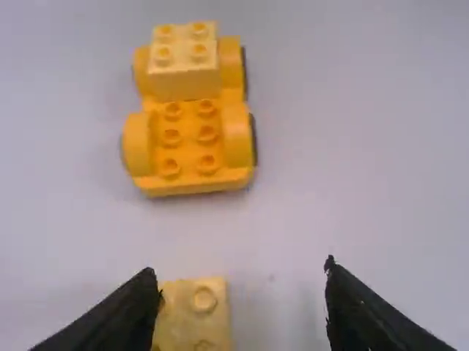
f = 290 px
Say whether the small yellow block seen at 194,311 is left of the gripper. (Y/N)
Y
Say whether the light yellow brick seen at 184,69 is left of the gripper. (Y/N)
Y
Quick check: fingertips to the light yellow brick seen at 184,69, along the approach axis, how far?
Something like 68 millimeters.
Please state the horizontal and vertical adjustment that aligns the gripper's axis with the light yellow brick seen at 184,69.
It's 26 millimeters to the left and 60 millimeters up in the gripper's frame.
